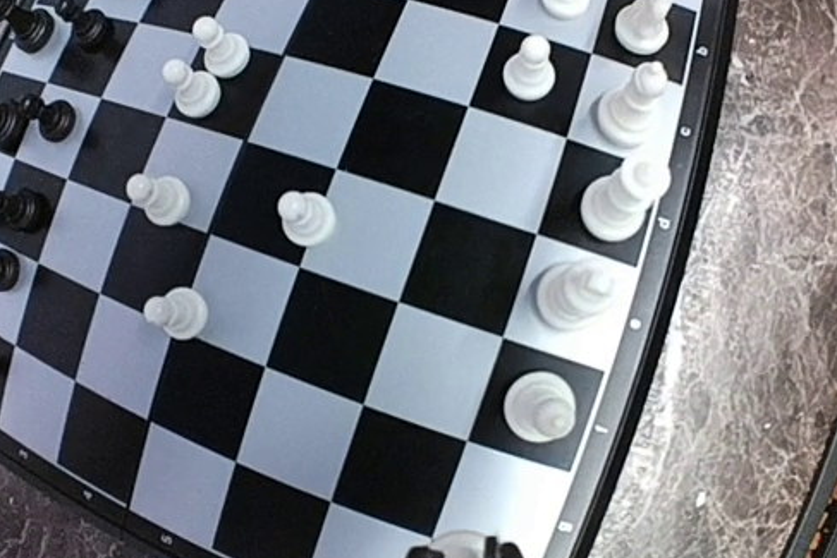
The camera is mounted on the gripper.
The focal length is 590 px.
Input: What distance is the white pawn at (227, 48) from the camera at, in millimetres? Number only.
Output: 173
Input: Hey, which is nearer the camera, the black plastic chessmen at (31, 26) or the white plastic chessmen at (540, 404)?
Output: white plastic chessmen
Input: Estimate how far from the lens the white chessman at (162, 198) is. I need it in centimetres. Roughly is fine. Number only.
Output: 17
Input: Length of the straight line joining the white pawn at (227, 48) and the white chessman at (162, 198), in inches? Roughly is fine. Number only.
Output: 2
